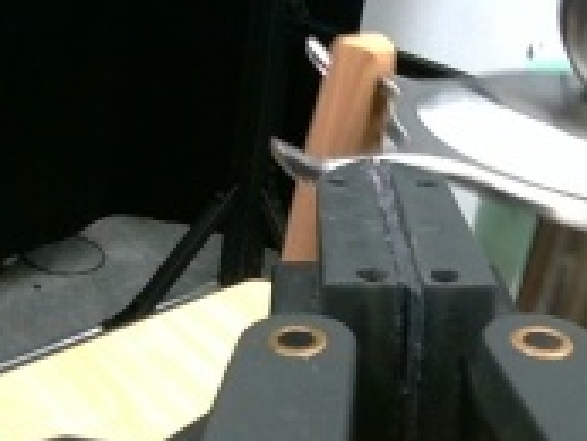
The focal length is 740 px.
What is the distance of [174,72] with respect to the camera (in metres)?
1.731

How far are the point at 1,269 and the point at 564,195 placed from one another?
1.802 metres

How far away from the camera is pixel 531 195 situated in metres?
0.121

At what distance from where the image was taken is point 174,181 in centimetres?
188.1

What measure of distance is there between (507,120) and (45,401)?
563mm

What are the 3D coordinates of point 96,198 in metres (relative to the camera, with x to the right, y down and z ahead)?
(-0.468, -0.055, 1.774)

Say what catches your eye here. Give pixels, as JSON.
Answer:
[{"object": "whisk handle", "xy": [354, 100]}]

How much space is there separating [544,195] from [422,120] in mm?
28

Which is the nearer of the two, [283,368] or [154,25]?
[283,368]

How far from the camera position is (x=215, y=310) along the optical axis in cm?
75.9

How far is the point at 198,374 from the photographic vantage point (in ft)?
2.185

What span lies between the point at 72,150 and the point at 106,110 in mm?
119

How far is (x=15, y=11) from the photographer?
141.6 cm

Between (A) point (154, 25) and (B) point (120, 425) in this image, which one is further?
(A) point (154, 25)

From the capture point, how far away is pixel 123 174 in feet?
5.898

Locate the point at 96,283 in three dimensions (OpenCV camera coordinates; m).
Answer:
(-0.469, 0.148, 1.790)

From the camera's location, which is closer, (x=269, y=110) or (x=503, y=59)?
(x=503, y=59)

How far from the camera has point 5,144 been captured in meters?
1.540
